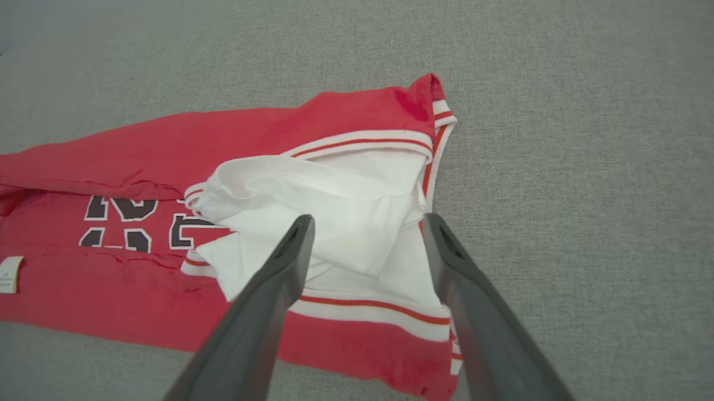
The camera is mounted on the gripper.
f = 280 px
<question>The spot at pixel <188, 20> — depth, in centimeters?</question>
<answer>Roughly 28.7 cm from the viewpoint.</answer>
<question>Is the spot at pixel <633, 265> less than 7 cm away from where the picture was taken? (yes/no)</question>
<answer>No.</answer>
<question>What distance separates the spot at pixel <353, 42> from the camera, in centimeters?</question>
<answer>Looks like 22.6 cm.</answer>
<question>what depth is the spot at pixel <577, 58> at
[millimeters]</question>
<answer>Depth: 186 mm.</answer>
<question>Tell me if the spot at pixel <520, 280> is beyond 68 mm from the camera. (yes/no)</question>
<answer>Yes.</answer>
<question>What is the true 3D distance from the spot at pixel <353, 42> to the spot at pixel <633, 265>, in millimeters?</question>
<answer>About 240 mm, straight-line.</answer>
